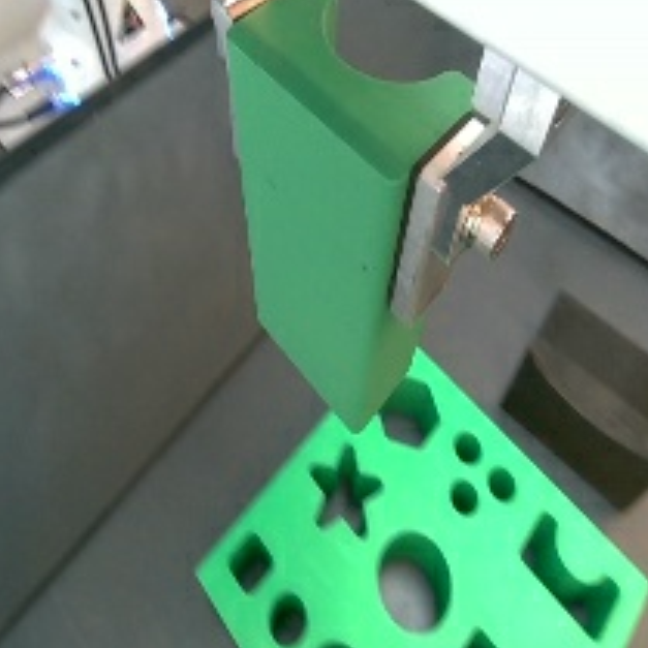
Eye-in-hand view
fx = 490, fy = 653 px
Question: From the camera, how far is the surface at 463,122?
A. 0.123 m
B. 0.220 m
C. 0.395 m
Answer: A

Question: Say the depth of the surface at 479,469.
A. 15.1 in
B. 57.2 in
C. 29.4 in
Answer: A

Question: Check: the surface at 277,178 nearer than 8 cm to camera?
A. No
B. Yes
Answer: A

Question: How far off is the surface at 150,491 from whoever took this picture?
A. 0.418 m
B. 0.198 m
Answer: A

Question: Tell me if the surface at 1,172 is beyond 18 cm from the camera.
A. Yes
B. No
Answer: A

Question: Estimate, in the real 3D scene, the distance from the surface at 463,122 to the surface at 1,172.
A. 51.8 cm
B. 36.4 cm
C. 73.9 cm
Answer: B

